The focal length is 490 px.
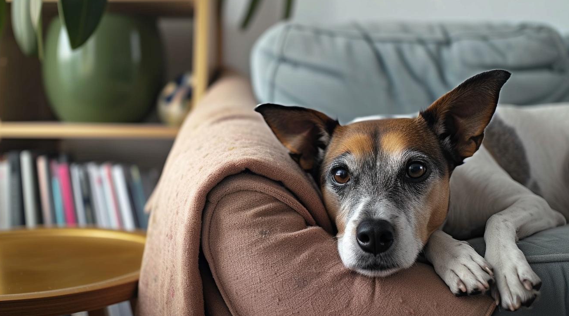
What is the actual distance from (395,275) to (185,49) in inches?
81.4

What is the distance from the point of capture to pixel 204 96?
2.08 metres

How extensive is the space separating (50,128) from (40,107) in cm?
52

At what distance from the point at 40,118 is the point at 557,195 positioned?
94.1 inches

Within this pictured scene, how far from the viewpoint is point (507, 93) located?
1885 millimetres

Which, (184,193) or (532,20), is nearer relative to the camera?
(184,193)

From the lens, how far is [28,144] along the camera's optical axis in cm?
233

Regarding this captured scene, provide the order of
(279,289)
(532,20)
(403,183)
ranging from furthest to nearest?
(532,20) → (403,183) → (279,289)

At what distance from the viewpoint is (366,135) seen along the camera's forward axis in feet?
3.82

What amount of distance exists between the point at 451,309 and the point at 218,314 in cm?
44

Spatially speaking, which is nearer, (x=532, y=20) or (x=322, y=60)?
(x=322, y=60)

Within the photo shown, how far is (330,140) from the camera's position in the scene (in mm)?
1260

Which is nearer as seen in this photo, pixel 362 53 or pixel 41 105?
pixel 362 53

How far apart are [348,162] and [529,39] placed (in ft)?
4.00

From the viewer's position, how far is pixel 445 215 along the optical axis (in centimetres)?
119

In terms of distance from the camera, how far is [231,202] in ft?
3.17

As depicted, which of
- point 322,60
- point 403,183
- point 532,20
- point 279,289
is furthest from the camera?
point 532,20

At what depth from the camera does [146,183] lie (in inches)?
85.5

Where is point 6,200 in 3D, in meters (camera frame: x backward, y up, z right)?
(-2.02, -0.17, -1.14)

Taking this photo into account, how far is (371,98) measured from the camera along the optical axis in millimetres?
1887

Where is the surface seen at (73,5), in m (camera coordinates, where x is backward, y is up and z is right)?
(-1.21, 0.38, -0.52)

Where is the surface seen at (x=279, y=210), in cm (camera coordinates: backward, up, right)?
(-99, -11, -1)

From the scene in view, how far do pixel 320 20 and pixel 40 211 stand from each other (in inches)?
65.5
